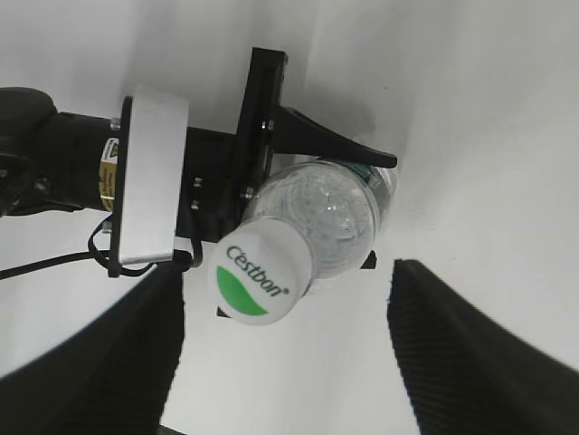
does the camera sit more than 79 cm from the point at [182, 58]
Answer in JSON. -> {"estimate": false}
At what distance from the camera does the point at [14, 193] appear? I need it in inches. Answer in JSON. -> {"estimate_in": 10.9}
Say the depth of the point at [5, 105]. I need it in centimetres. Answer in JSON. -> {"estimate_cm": 27.4}
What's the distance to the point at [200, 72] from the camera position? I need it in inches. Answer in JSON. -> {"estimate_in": 13.9}
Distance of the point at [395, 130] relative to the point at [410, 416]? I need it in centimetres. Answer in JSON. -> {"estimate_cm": 21.3}
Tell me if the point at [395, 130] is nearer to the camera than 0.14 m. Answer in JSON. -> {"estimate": false}
